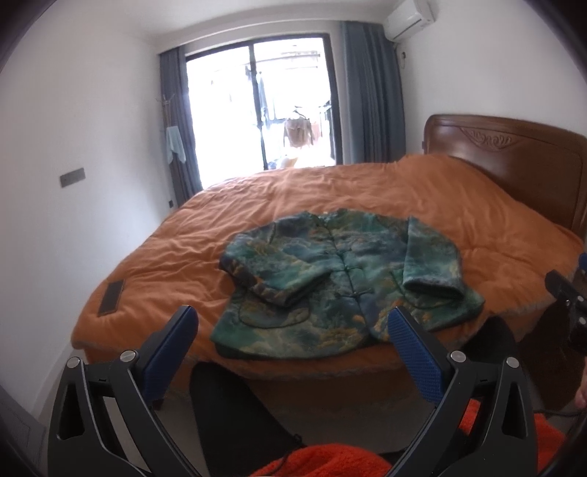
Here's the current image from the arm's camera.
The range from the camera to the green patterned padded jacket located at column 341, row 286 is forty-six centimetres.
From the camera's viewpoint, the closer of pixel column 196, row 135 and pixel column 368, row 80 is pixel column 368, row 80.
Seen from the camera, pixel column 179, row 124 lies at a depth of two hundred twenty-two centimetres.
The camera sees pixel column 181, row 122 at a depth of two hundred twenty-two centimetres.
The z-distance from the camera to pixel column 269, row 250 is sixty centimetres.
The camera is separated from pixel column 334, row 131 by two hundred fifty-seven centimetres.
